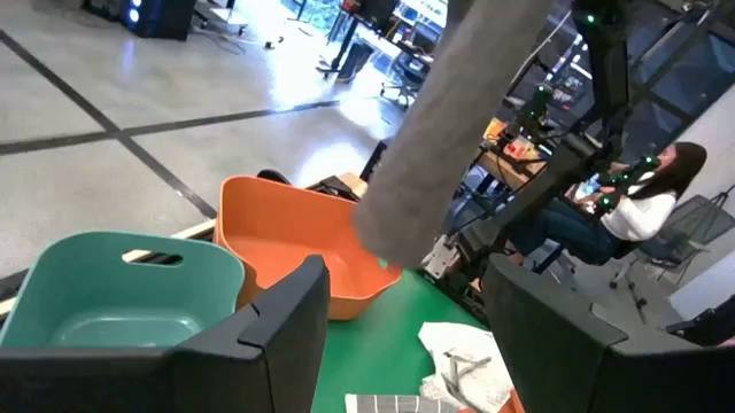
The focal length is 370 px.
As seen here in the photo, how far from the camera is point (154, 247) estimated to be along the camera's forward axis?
0.410m

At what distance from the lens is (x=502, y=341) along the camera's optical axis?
0.091 m

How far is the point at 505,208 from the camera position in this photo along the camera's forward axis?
2.419ft

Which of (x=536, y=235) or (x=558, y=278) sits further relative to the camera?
(x=558, y=278)

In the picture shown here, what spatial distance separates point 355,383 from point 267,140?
236.6cm

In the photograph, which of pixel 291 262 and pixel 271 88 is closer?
pixel 291 262

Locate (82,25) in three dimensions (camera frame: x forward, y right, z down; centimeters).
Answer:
(266.4, -209.6, -133.8)

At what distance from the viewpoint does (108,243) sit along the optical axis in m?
0.387

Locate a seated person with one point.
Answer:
(643, 212)

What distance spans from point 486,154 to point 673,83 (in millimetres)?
3038

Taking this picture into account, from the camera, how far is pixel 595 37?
50.5 centimetres

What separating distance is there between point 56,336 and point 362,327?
0.393m

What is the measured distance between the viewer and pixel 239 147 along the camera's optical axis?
2.423m

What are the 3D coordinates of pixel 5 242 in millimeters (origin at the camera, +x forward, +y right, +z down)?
(1271, -1264, 112)

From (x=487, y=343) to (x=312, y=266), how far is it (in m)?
0.648

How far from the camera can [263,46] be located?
13.763ft

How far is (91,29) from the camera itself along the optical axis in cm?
269.8

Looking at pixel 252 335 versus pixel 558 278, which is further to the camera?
pixel 558 278
